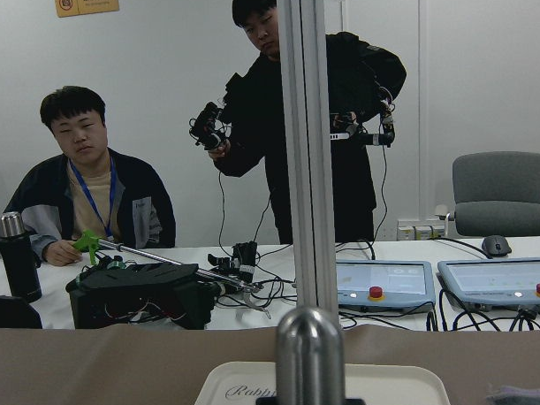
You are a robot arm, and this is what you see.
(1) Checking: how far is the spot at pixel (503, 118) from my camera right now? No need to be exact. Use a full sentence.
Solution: Measured from the camera, the spot at pixel (503, 118) is 236 cm away.
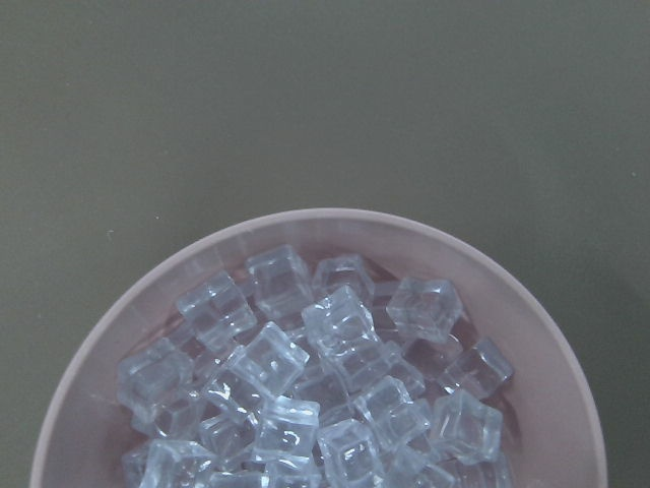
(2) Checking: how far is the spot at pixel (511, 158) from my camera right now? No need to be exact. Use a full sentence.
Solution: Measured from the camera, the spot at pixel (511, 158) is 28 cm away.
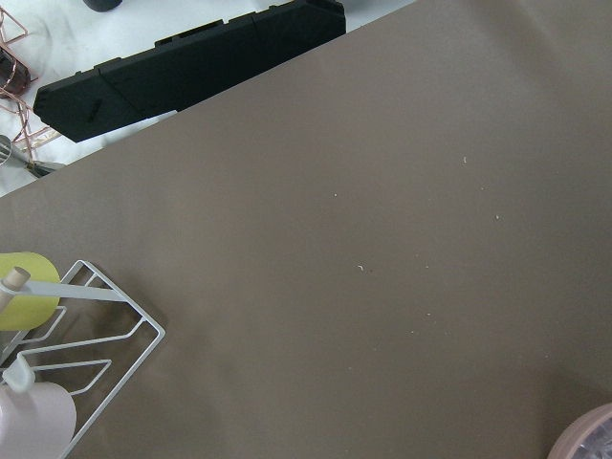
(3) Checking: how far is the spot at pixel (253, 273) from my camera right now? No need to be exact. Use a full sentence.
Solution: Measured from the camera, the spot at pixel (253, 273) is 49 cm away.
